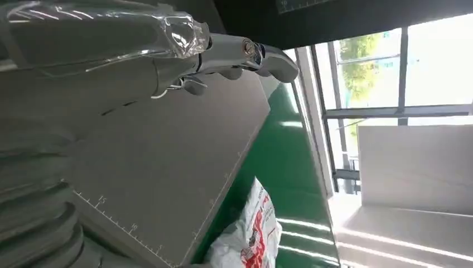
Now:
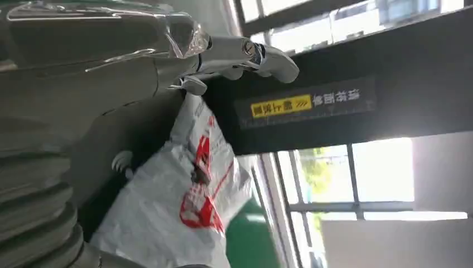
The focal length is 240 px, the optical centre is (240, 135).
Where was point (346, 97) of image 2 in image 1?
out of view
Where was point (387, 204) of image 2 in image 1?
[437, 108]
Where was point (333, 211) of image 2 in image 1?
[373, 117]
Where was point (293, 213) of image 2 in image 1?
[329, 120]
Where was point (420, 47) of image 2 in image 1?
out of view
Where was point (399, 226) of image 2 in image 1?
[446, 131]
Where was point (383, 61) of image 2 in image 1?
out of view
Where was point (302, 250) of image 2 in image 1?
[336, 155]
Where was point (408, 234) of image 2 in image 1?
[455, 139]
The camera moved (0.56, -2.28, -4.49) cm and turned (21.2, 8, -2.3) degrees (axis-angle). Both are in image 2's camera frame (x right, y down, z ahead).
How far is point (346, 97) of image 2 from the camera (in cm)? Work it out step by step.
Same point in image 1: out of view, so can't triangulate
Depth ≈ 34.8 cm
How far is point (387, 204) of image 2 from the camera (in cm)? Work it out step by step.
Same point in image 1: (437, 108)
Lens distortion: small
Corrected for the turn = (437, 108) rotated by (-21.2, -8, 2.3) degrees = (390, 204)
Disparity in x = 390 − 387 = 3 px, too small to triangulate
Depth ≈ 212.2 cm
